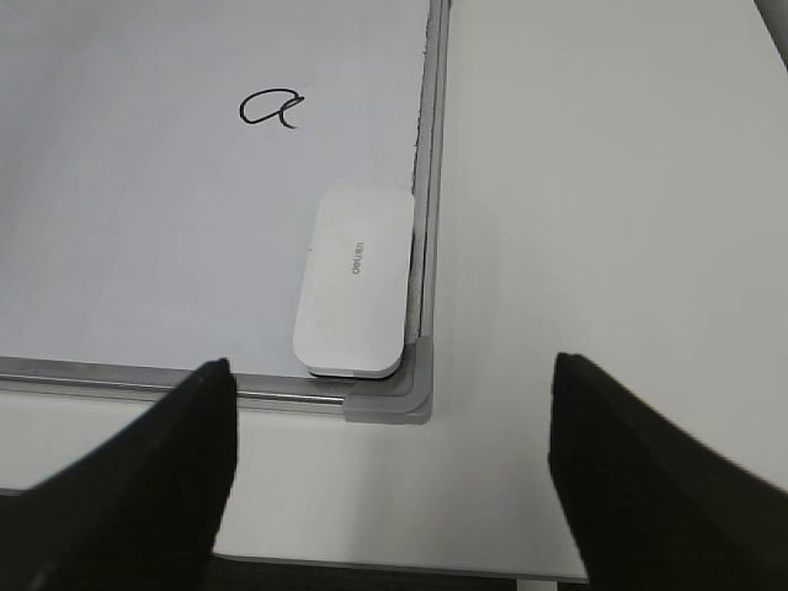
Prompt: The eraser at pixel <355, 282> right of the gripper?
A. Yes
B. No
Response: B

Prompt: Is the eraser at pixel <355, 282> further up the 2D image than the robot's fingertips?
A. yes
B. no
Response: A

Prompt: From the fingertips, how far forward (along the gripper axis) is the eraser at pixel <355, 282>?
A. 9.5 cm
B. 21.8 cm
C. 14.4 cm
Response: B

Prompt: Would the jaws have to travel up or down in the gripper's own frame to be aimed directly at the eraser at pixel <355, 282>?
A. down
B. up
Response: A

